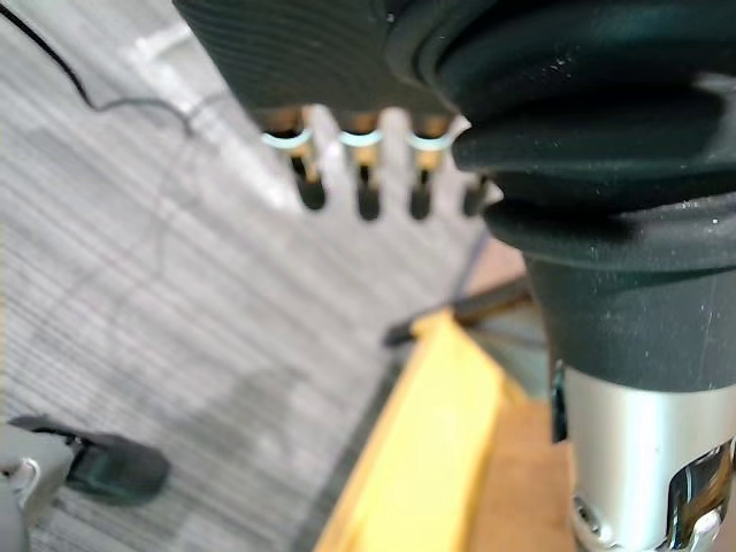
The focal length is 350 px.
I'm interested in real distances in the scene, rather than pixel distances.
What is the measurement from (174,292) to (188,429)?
19.7 centimetres

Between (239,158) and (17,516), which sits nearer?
(17,516)

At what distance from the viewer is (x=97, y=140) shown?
520 millimetres

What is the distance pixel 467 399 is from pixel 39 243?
61.0 centimetres

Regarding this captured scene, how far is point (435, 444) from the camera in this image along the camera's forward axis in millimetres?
440

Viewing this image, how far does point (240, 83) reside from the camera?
91 mm

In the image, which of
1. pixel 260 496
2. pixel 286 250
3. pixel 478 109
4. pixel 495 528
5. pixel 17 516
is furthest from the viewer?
pixel 286 250

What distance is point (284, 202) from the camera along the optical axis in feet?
2.159

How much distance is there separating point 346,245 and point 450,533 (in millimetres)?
502

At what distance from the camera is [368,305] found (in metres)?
0.689

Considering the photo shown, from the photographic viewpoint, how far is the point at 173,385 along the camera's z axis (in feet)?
1.590

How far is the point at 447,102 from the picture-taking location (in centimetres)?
7.5

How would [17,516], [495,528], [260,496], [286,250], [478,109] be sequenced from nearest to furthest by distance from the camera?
[478,109]
[17,516]
[495,528]
[260,496]
[286,250]

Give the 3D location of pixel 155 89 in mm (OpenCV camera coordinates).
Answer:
(-376, -335, 587)

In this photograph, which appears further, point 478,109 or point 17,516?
point 17,516

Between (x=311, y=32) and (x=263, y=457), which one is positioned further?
(x=263, y=457)

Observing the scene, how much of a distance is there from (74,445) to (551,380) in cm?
53.7

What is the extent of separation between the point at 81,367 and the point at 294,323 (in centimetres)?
28.5

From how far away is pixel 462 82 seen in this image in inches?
2.55

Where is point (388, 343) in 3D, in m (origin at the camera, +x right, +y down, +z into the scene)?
(0.021, 0.110, 0.666)

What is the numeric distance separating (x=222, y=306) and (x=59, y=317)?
193 mm

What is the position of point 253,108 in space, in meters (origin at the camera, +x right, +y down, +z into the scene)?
(-0.036, -0.052, 0.102)

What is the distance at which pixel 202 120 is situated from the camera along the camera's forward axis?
24.31 inches
